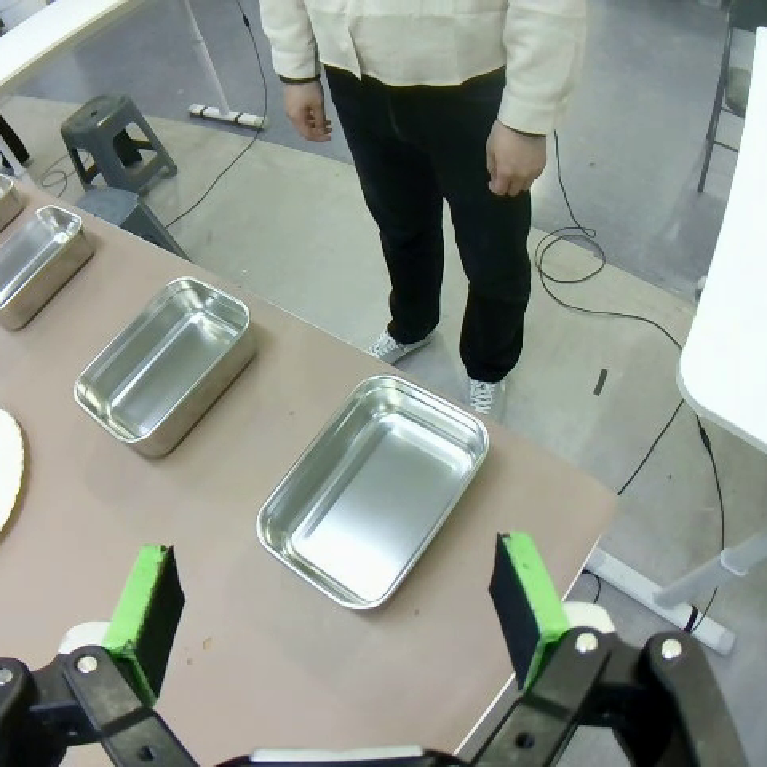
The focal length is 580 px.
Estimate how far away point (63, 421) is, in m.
0.630
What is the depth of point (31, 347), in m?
0.706
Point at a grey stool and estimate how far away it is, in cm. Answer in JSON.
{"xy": [98, 128], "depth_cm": 193.5}
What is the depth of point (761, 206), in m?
0.572
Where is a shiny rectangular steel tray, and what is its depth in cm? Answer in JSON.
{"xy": [363, 502], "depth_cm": 50.5}
